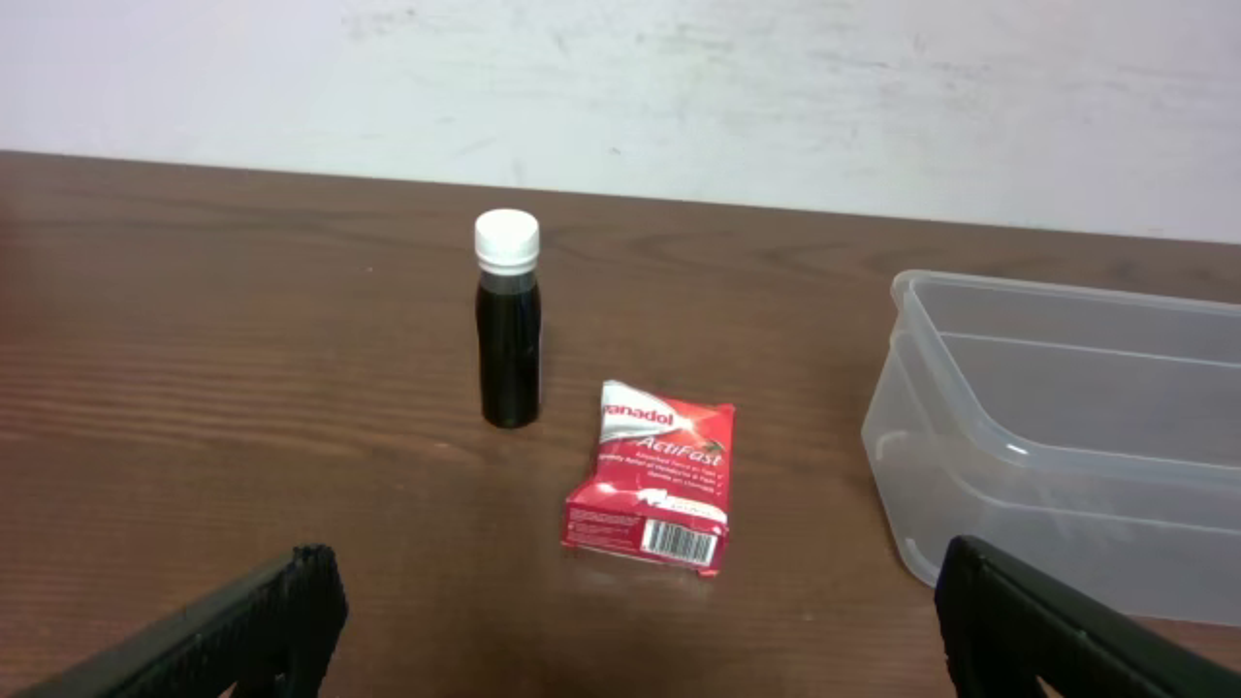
required jaw opening for the white cap near (507,225)	28 millimeters
the white cap near (507,225) ↔ the container near (1053,427) distance	337 millimeters
